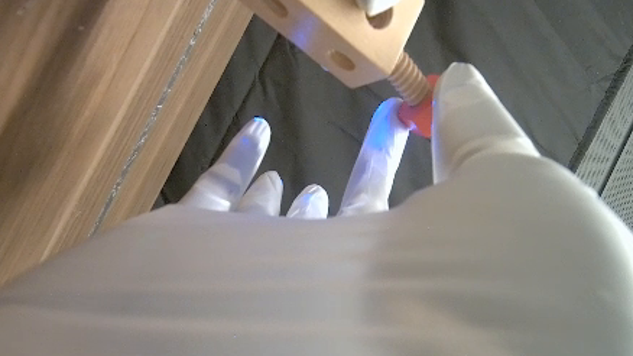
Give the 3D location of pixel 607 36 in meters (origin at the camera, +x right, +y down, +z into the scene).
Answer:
(0.710, -0.316, 0.814)

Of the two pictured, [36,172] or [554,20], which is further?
[554,20]

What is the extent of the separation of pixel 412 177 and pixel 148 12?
0.59 m

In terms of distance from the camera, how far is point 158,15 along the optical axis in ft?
0.70

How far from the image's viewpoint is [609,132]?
4.570 feet

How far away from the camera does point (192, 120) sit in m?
0.51

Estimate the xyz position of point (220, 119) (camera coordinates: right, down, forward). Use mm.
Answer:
(-168, -93, 565)

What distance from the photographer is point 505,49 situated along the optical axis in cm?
73.1

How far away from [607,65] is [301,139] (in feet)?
2.63

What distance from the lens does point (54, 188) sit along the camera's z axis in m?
0.19

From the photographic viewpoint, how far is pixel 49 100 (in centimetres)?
14.8

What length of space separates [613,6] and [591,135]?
28.5 cm

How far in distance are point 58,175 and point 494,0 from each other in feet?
2.71

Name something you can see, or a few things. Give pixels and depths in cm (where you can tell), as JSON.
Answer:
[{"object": "block", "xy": [334, 0], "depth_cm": 9.7}, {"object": "screw", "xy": [411, 89]}]

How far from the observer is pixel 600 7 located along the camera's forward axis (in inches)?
31.44

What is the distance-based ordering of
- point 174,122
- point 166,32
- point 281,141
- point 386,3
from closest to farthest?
point 386,3, point 166,32, point 174,122, point 281,141

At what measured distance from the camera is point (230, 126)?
571 mm

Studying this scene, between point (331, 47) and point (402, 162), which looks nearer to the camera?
point (331, 47)
